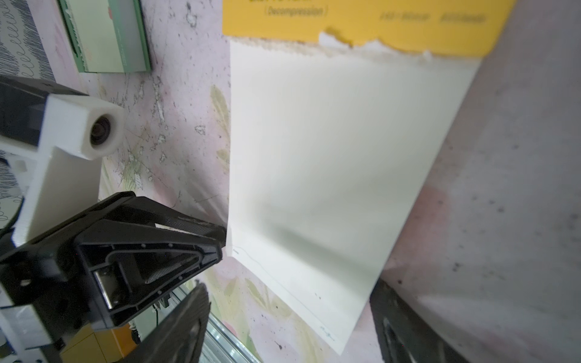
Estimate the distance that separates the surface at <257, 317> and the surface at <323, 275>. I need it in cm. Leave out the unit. 10.4
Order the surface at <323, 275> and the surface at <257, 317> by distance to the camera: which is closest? surface at <323, 275>
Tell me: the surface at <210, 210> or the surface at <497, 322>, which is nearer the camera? surface at <497, 322>
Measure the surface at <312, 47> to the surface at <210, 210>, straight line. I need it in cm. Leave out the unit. 14.2
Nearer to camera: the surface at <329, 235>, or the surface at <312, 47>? surface at <312, 47>
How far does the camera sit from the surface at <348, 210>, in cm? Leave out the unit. 8.8
